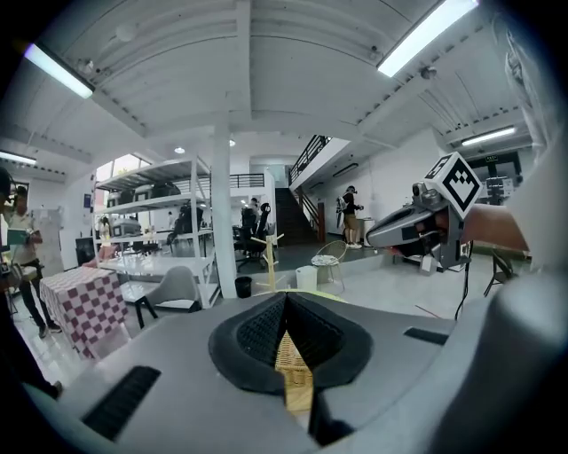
> Point (356, 168) and point (394, 306): distance?
[A] 0.6m [B] 3.9m [C] 2.0m [D] 1.1m
[B] 3.9m
> Point (239, 277) and point (281, 257): distance?
[A] 0.6m [B] 1.1m
[B] 1.1m
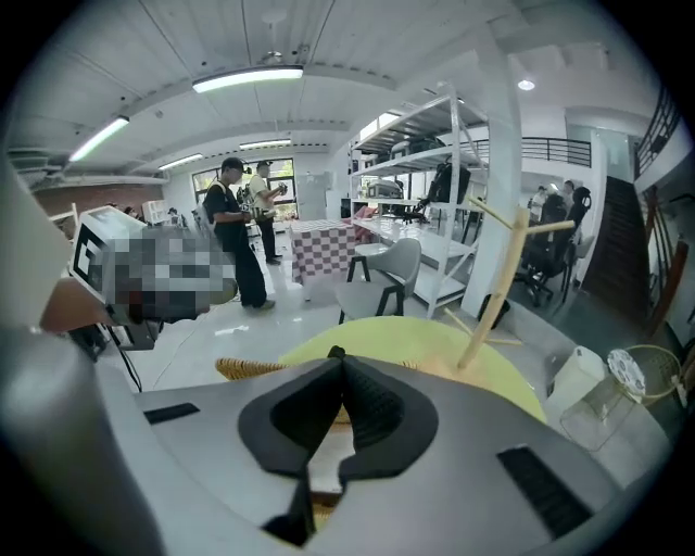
> Point (267, 333) and point (403, 218): distance?
[A] 13.3m [B] 27.6m [C] 3.1m [D] 6.4m
[C] 3.1m
> Point (348, 267) and point (318, 295): distance?
[A] 0.5m [B] 0.2m [C] 0.7m [D] 0.3m
[A] 0.5m
